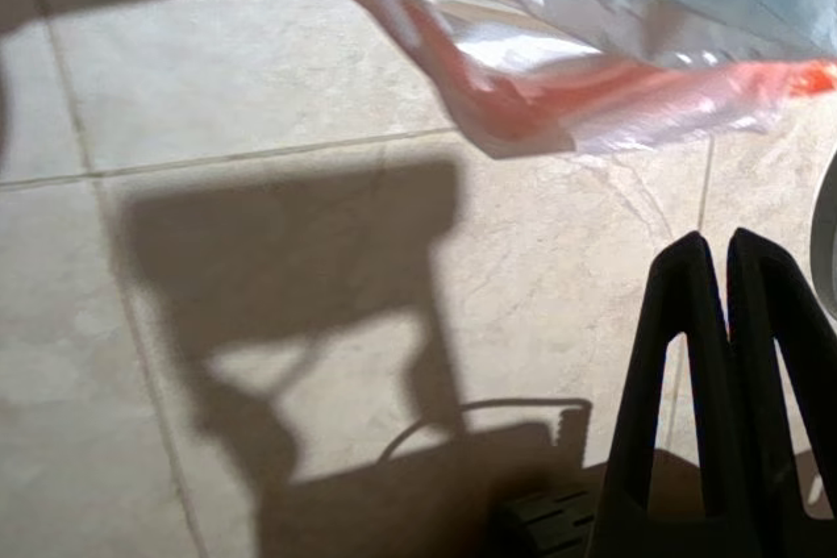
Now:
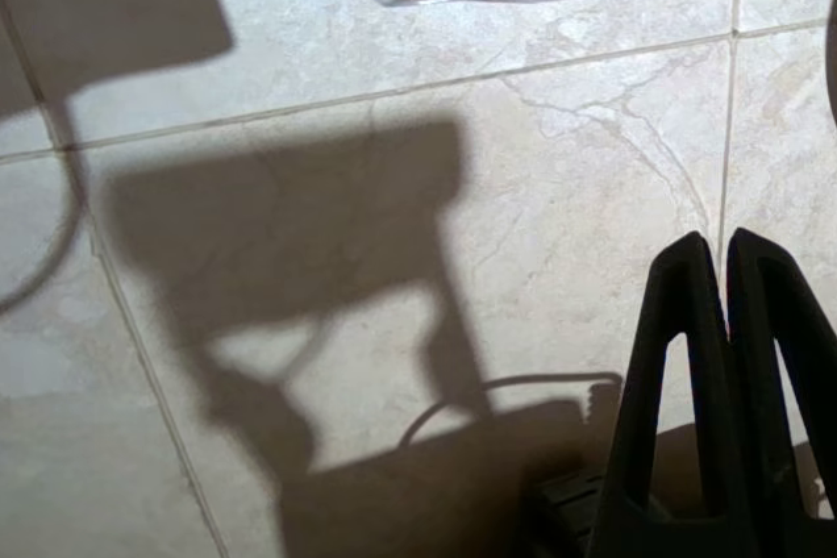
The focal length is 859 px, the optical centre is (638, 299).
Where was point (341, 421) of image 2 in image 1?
[326, 436]
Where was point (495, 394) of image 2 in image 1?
[471, 415]
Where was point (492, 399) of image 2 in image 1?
[468, 420]
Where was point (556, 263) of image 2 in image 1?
[539, 297]
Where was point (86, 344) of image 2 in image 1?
[95, 355]
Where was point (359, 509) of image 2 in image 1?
[337, 520]
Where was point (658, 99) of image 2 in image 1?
[645, 151]
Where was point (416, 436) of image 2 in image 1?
[395, 452]
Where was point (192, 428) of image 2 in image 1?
[186, 438]
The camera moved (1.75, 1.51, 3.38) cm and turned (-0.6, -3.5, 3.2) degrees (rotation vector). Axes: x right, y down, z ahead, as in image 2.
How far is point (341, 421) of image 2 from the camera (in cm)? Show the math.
In image 1: (326, 436)
Lens distortion: small
Without the rotation = (326, 436) rotated by (0.6, 3.5, -3.2) degrees = (392, 440)
Parallax in x = 392 - 341 = 51 px
Pixels from centre = 392 - 638 = -246 px
Depth = (focal length * move right - pixels from centre * move ahead) / parallax = (859 * 1.75 - (-246) * 3.38) / 51 = (1503.25 - (-831.48)) / 51 = 2334.73 / 51 = 45.8 cm
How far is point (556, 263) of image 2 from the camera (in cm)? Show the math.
In image 1: (539, 297)
Lens distortion: small
Without the rotation = (539, 297) rotated by (0.6, 3.5, -3.2) degrees = (592, 292)
Parallax in x = 592 - 556 = 36 px
Pixels from centre = 592 - 638 = -46 px
Depth = (focal length * move right - pixels from centre * move ahead) / parallax = (859 * 1.75 - (-46) * 3.38) / 36 = (1503.25 - (-155.48)) / 36 = 1658.73 / 36 = 46.1 cm
